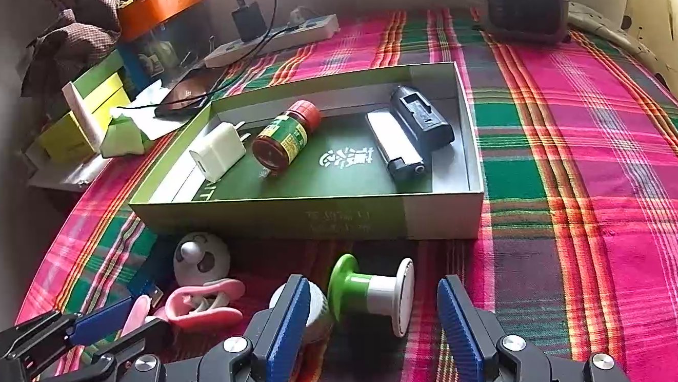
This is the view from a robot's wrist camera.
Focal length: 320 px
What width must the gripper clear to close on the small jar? 3.0 cm
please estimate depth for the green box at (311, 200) 15.1 cm
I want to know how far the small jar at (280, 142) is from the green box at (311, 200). 7.8 cm
